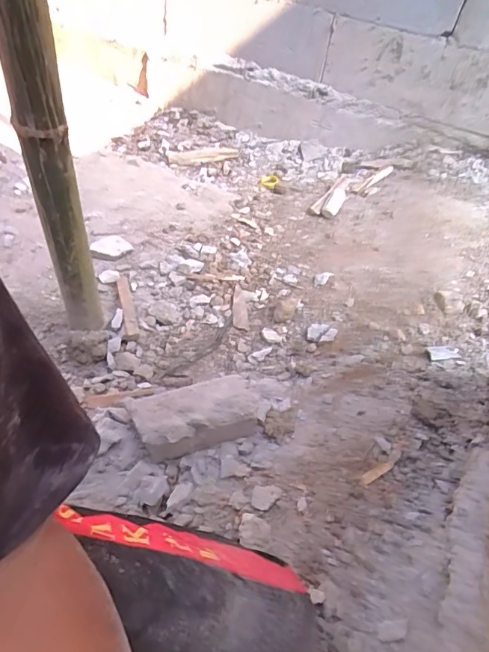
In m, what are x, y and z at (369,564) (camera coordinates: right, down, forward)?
(0.174, 0.331, 0.615)

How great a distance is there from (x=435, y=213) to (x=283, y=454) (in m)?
0.734

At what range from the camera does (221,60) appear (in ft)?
5.025

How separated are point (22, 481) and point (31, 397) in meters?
0.054

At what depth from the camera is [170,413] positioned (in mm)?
748

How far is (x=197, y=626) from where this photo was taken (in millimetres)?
434

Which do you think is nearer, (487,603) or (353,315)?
(487,603)

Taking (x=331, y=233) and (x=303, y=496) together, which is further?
(x=331, y=233)

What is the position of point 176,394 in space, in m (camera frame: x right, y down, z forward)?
(-0.121, 0.122, 0.791)

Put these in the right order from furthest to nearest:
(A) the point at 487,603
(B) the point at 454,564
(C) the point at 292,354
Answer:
1. (C) the point at 292,354
2. (B) the point at 454,564
3. (A) the point at 487,603

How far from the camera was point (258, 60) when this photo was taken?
1.472 m

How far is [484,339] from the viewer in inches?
33.70

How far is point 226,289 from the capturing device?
1040mm

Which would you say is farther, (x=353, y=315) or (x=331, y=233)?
(x=331, y=233)

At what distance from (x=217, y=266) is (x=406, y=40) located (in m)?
0.740

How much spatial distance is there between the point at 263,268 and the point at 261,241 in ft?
0.396

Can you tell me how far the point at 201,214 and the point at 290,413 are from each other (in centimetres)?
67.0

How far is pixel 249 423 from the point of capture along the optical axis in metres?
0.786

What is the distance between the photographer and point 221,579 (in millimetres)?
470

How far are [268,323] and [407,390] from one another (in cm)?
32.6

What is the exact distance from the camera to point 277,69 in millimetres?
1392

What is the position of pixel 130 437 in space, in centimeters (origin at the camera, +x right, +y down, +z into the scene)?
(-20.1, 19.6, 78.2)

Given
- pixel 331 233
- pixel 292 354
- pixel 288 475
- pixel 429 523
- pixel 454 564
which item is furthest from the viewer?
pixel 331 233
